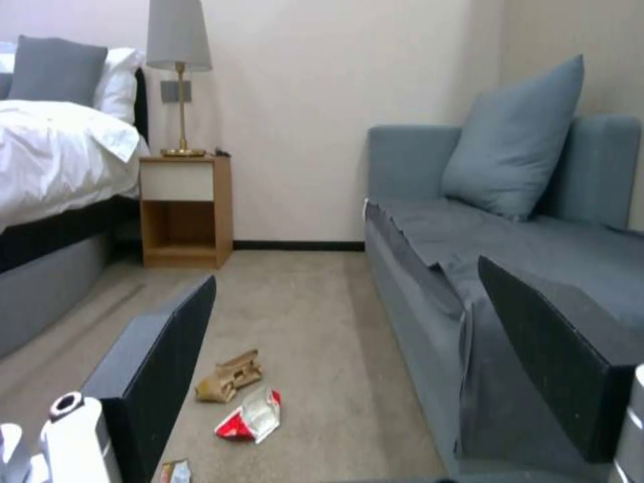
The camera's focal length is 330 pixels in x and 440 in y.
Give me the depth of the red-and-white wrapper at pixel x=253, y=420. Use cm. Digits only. 75.6
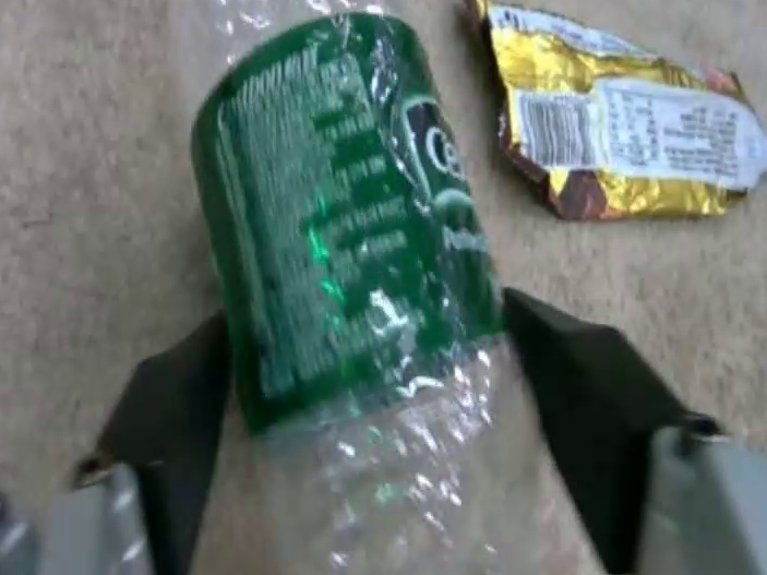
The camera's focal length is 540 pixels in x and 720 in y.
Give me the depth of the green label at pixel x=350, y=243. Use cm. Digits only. 9.5
